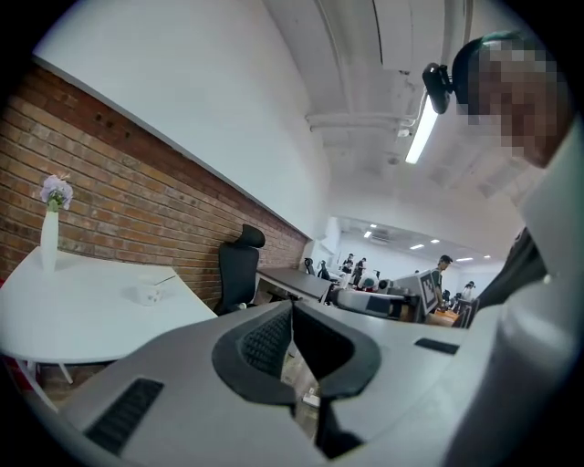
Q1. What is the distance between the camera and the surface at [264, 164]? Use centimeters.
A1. 113.5 cm

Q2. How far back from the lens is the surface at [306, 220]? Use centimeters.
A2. 235.4 cm

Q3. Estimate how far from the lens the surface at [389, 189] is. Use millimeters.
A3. 2755 mm

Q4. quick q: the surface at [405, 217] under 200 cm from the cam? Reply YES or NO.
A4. NO

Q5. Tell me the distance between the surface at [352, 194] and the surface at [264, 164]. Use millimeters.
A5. 2583 mm

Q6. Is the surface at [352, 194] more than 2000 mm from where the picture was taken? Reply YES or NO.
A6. YES

